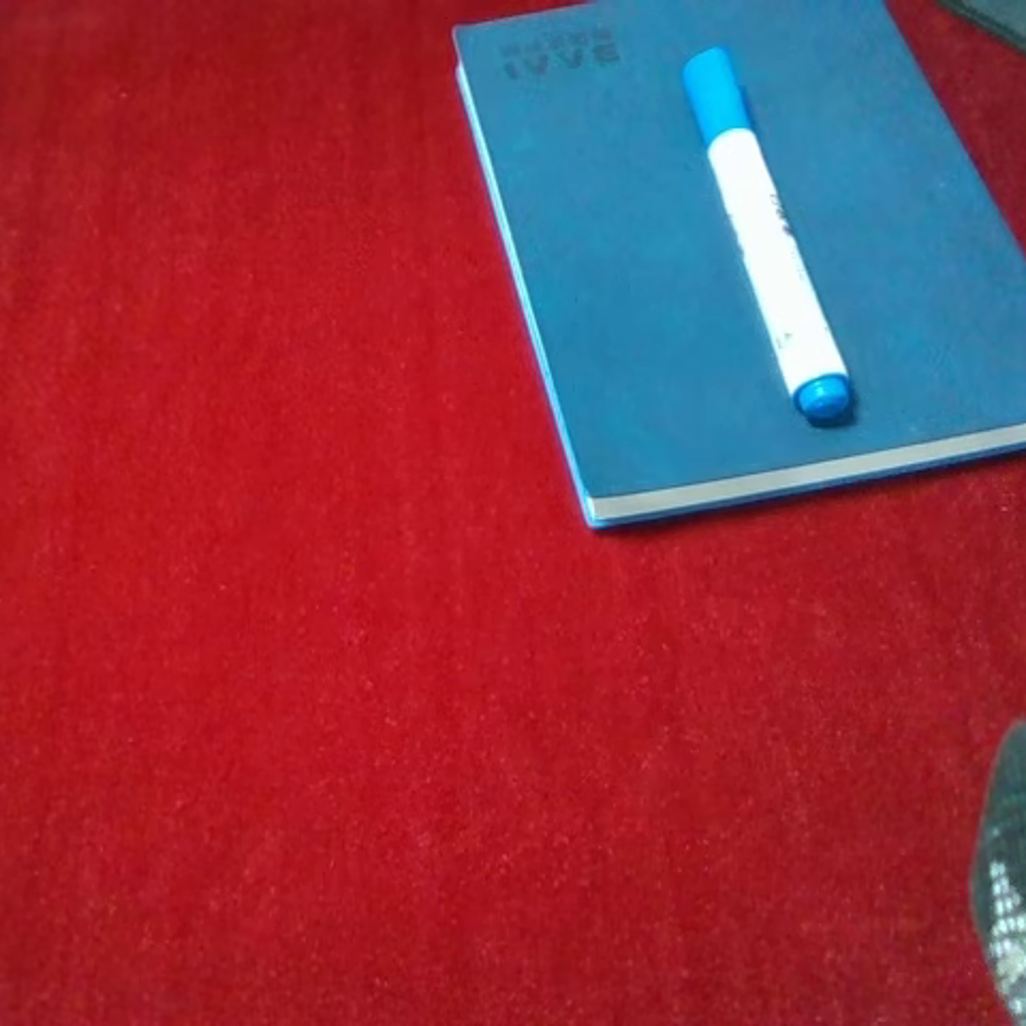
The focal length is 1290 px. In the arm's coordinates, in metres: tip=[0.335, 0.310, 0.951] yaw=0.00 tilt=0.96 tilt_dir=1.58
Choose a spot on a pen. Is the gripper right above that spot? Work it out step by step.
Pen: at (764, 236)
Going straight down, the gripper lands: below the picture
Gap right in the picture ≈ 0.112 m
Gap up in the picture ≈ 0.243 m
Picture right, in the arm's axes = (cos(yaw), sin(yaw)) = (cos(0.00), sin(0.00)) = (1.000, 0.000)
Picture up, in the arm's axes = (-sin(yaw), cos(yaw)) = (0.000, 1.000)
Move = gap right * picture right + gap up * picture up = 0.112 * (1.000, 0.000) + 0.243 * (0.000, 1.000) = (0.112, 0.243) m
New position = tip + move = (0.335, 0.310) + (0.112, 0.243) = (0.447, 0.553) m
Length of the move = sqrt(0.112^2 + 0.243^2) = 0.268 m
Lined up (within 0.02 m)? 0.268 >= 0.02, so no
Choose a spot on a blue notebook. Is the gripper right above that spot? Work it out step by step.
Blue notebook: at (633, 345)
Going straight down, the gripper lands: below the picture
Gap right in the picture ≈ 0.073 m
Gap up in the picture ≈ 0.216 m
Picture right, in the arm's axes = (cos(yaw), sin(yaw)) = (cos(0.00), sin(0.00)) = (1.000, 0.000)
Picture up, in the arm's axes = (-sin(yaw), cos(yaw)) = (0.000, 1.000)
Move = gap right * picture right + gap up * picture up = 0.073 * (1.000, 0.000) + 0.216 * (0.000, 1.000) = (0.073, 0.216) m
New position = tip + move = (0.335, 0.310) + (0.073, 0.216) = (0.408, 0.526) m
Length of the move = sqrt(0.073^2 + 0.216^2) = 0.228 m
Lined up (within 0.02 m)? 0.228 >= 0.02, so no
